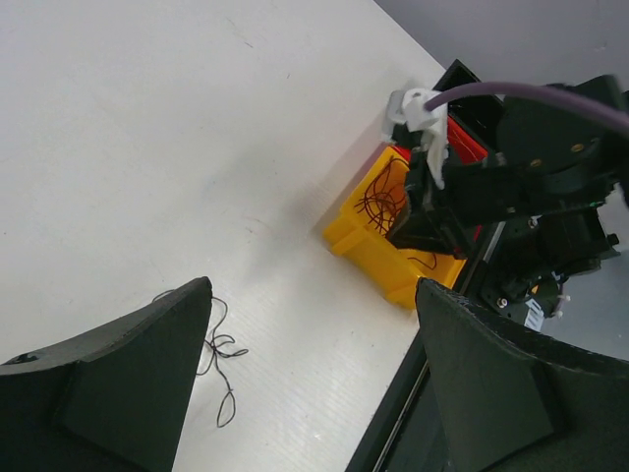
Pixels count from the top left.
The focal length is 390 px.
Question: From the viewpoint of this shot, is the surface at (559, 352) under 3.7 cm away? Write 1 for yes and 0 for no.
Answer: 0

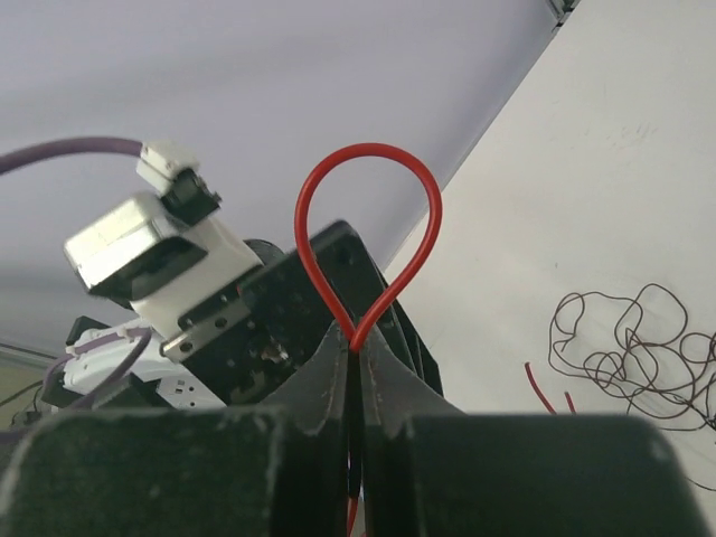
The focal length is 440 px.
Question: From the viewpoint of this shot, is the surface at (313, 410) under 4 cm away? Write 1 for yes and 0 for no.
Answer: 0

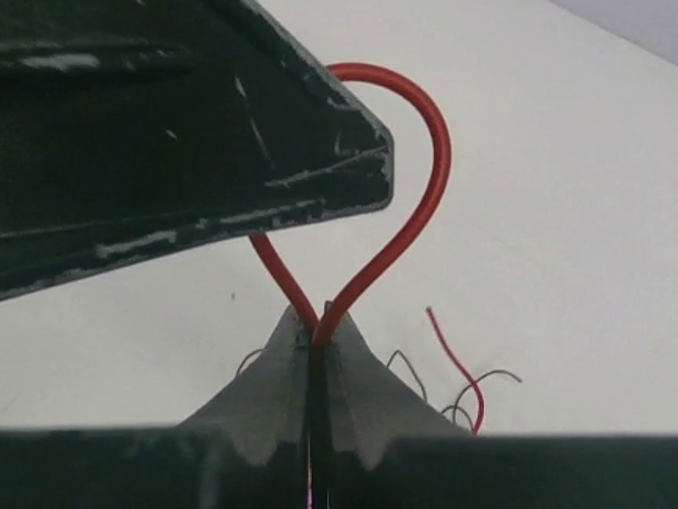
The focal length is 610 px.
Question: From the viewpoint of this shot, is the surface at (495, 61) under 100 cm away? Write 1 for yes and 0 for no.
Answer: 1

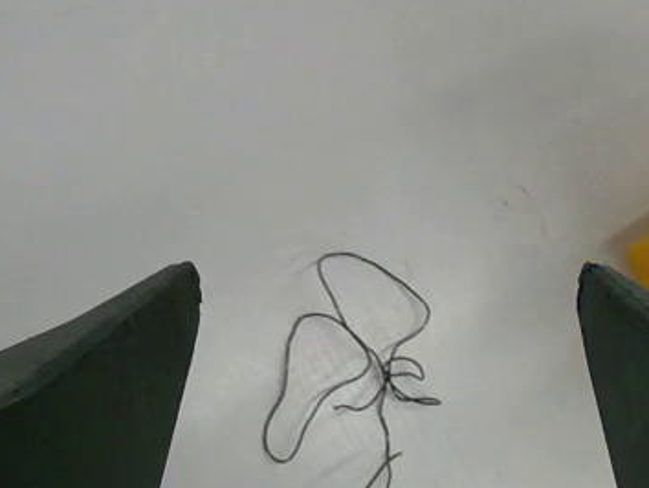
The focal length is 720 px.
Question: From the viewpoint of this shot, is the surface at (154, 98) under 20 cm away? Write 1 for yes and 0 for no.
Answer: 0

